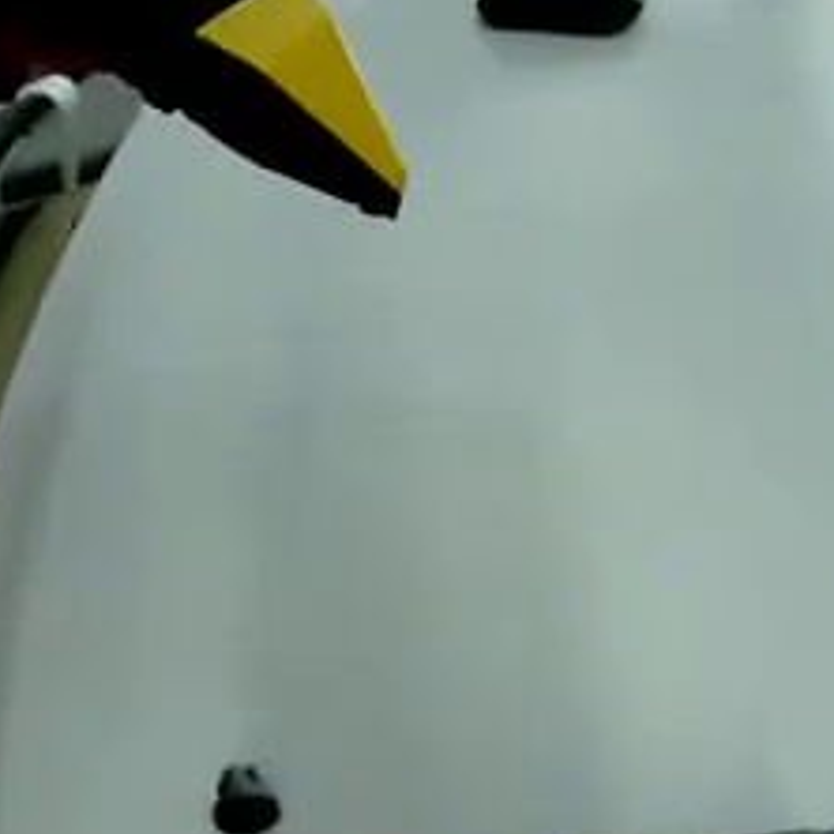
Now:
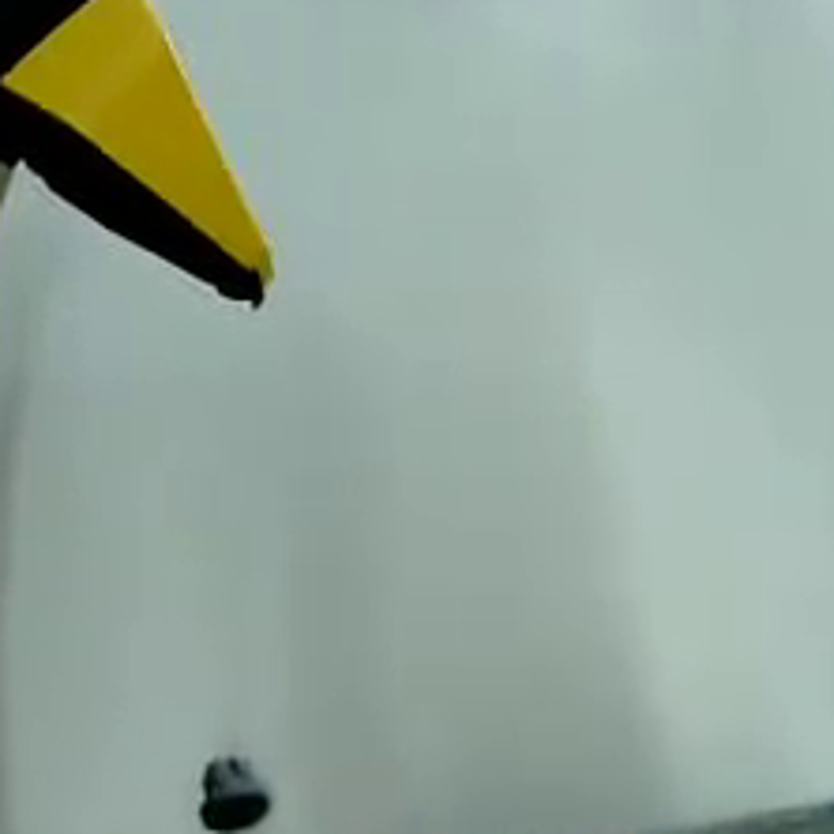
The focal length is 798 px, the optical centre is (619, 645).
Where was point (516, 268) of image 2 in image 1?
[543, 346]
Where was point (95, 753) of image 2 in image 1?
[109, 752]
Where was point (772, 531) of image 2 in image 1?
[765, 586]
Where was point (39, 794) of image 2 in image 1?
[46, 788]
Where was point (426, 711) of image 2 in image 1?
[437, 732]
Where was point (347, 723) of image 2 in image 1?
[360, 738]
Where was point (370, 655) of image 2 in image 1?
[387, 677]
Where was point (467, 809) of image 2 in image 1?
[470, 825]
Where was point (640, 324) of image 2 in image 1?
[652, 401]
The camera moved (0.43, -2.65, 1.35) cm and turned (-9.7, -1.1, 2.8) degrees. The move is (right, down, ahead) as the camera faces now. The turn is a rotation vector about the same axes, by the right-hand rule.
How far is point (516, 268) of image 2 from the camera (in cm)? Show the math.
Same point in image 1: (543, 346)
Lens distortion: too large to triangulate
Depth ≈ 22.0 cm
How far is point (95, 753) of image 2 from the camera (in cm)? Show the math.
Same point in image 1: (109, 752)
Lens distortion: too large to triangulate
Depth ≈ 19.3 cm
